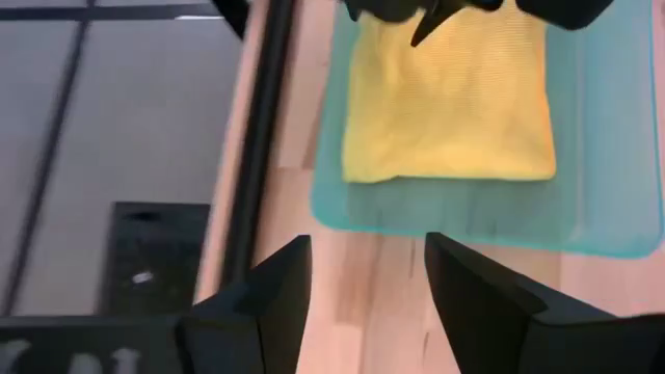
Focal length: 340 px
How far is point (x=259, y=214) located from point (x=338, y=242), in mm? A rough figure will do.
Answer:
Estimated: 70mm.
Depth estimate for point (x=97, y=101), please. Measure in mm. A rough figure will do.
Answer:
The camera is 1378mm from point (x=97, y=101).
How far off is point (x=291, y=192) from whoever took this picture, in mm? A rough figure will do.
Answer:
About 280mm from the camera.
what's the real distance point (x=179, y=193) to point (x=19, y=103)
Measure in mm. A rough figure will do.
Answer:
It's about 950mm.
